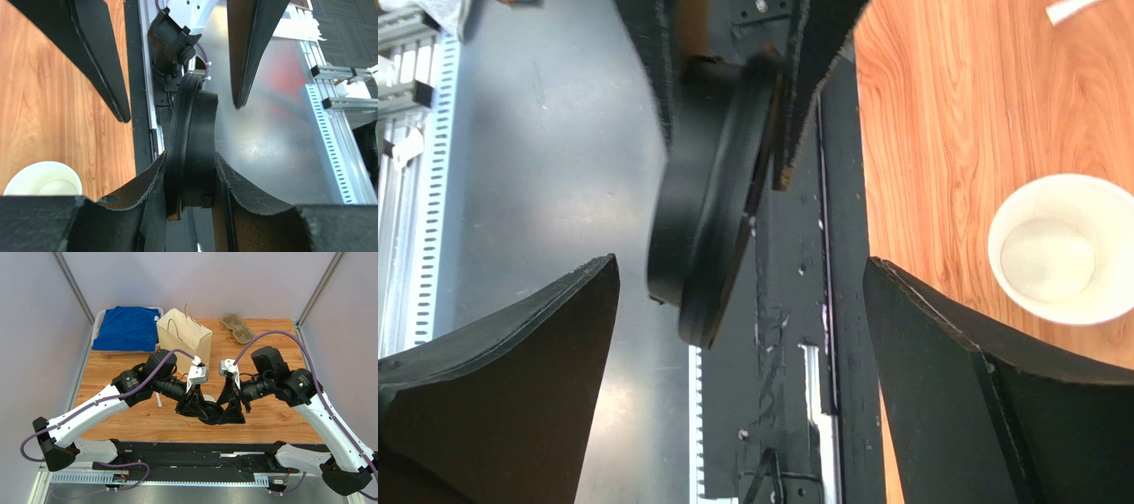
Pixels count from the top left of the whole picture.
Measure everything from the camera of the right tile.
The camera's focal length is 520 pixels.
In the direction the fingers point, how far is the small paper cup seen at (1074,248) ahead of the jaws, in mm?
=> About 139 mm.
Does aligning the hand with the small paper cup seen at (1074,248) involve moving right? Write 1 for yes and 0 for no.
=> 1
